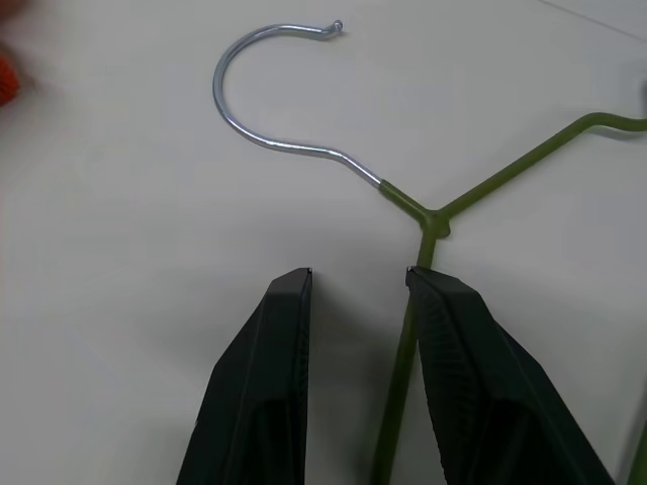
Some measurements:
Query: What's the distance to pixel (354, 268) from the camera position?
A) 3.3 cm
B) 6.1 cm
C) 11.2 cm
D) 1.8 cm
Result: C
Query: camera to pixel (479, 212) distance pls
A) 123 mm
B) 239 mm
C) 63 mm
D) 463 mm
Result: A
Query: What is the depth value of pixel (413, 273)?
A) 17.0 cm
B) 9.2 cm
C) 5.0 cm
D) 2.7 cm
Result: B
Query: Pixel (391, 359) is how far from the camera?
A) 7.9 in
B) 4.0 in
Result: B
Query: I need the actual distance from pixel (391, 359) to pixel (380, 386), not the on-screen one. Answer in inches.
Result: 0.3 in
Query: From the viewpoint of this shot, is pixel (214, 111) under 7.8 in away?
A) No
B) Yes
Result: B
